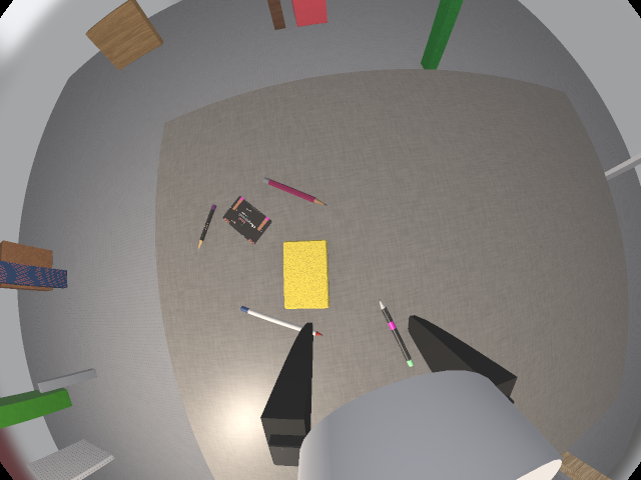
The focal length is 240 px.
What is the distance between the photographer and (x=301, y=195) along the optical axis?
0.417 m

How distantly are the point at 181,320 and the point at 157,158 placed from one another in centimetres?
156.0

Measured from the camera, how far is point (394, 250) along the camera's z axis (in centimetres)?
40.0

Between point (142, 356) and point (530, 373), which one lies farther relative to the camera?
point (142, 356)

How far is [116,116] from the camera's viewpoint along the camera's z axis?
1.588m

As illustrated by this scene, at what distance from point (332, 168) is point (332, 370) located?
360mm

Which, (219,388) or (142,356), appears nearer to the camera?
(219,388)

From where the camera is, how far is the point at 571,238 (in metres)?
0.370

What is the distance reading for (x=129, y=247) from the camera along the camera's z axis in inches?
51.99

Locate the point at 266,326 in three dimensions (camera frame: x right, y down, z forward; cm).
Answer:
(-9.2, 14.9, 39.3)

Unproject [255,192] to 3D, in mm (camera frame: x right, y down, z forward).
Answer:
(-120, -89, 435)

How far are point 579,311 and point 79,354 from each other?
304.3 cm

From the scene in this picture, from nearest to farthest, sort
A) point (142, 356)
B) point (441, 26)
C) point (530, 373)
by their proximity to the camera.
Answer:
point (530, 373) < point (441, 26) < point (142, 356)

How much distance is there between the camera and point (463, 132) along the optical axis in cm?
43.1

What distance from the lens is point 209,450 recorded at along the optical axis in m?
0.349

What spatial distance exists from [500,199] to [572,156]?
403 mm

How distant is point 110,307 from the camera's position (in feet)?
4.131

